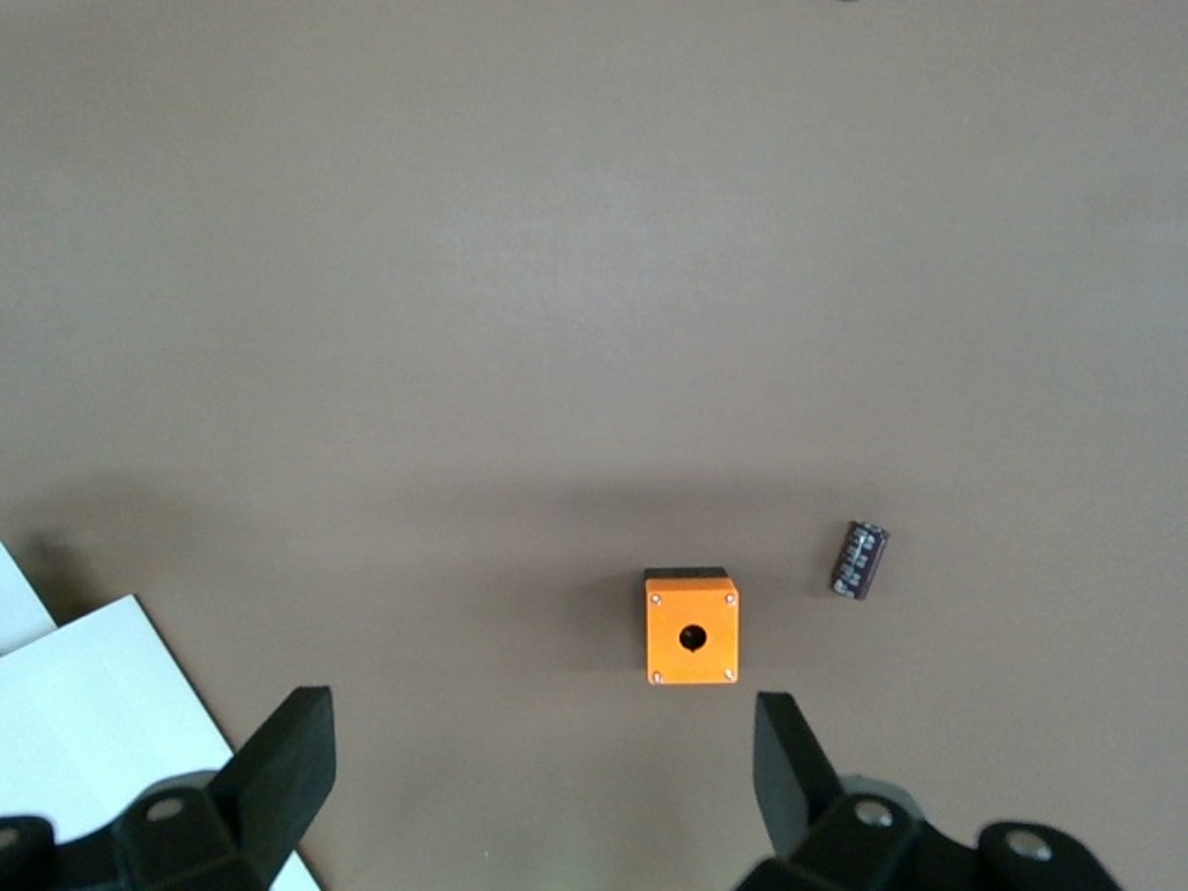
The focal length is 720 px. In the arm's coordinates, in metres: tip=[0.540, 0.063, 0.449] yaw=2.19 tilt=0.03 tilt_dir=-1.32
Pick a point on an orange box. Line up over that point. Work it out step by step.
Orange box: at (691, 604)
Spot straight below the gripper: (594, 461)
Offset right in the image: about 0.077 m
Offset up in the image: about -0.109 m
Image right, in the arm's axes = (cos(yaw), sin(yaw)) = (cos(2.19), sin(2.19)) = (-0.580, 0.814)
Image up, in the arm's axes = (-sin(yaw), cos(yaw)) = (-0.814, -0.580)
Move = offset right * image right + offset up * image up = 0.077 * (-0.580, 0.814) + (-0.109) * (-0.814, -0.580) = (0.044, 0.126) m
New position = tip + move = (0.540, 0.063) + (0.044, 0.126) = (0.584, 0.189) m
Length of the move = sqrt(0.044^2 + 0.126^2) = 0.133 m
Lined up to begin with (within 0.02 m)? 0.133 >= 0.02, so no
